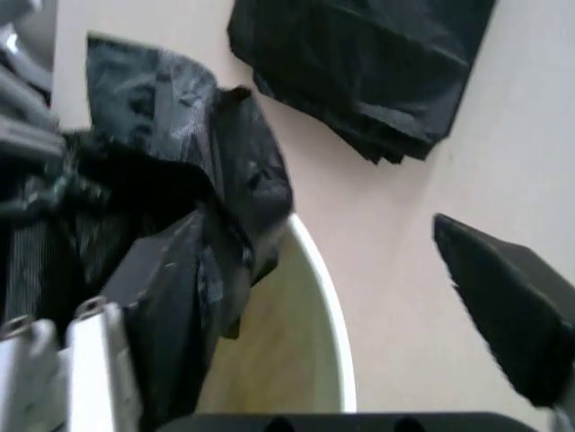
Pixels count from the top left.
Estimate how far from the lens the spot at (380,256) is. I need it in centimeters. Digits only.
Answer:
47.4
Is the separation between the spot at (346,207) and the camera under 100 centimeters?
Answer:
yes
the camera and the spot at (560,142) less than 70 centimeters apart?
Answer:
yes
